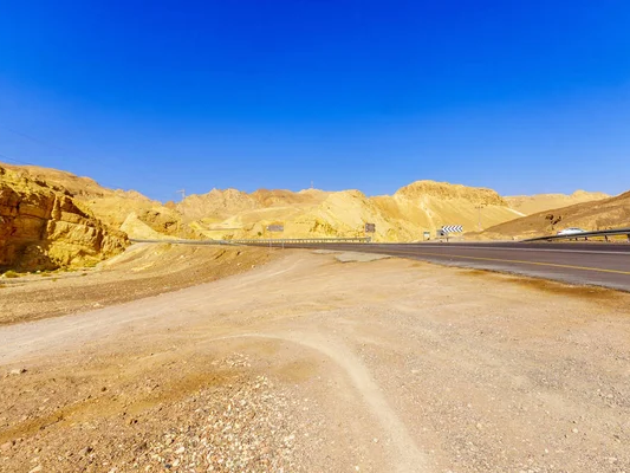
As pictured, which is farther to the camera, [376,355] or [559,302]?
[559,302]

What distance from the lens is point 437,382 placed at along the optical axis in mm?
4359

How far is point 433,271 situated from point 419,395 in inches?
413

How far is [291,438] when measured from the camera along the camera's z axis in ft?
11.3

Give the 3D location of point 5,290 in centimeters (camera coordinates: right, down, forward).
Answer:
(-1791, 314, 2106)

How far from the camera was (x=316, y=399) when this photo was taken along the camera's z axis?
423cm

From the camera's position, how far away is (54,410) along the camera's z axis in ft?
15.0

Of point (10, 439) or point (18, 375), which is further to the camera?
point (18, 375)

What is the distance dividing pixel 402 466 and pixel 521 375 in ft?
7.61

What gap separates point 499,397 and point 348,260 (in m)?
17.0

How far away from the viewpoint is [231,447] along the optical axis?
3.37 m

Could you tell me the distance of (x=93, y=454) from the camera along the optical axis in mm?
3449

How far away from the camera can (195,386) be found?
4.90 m

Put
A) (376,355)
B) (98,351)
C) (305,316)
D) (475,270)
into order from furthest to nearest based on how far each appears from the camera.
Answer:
(475,270), (305,316), (98,351), (376,355)

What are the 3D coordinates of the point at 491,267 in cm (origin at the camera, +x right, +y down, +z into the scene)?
(719, 129, 1408)

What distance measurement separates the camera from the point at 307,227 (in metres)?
67.3

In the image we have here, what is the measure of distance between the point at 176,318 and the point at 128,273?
2377 centimetres

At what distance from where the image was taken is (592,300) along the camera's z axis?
7465mm

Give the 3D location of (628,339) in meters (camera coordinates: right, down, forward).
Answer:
(4.67, 1.55, 5.08)

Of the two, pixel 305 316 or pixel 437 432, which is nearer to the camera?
pixel 437 432

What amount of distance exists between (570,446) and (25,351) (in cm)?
968

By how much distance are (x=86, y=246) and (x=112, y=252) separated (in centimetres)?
287

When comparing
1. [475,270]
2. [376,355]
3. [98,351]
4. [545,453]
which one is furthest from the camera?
[475,270]
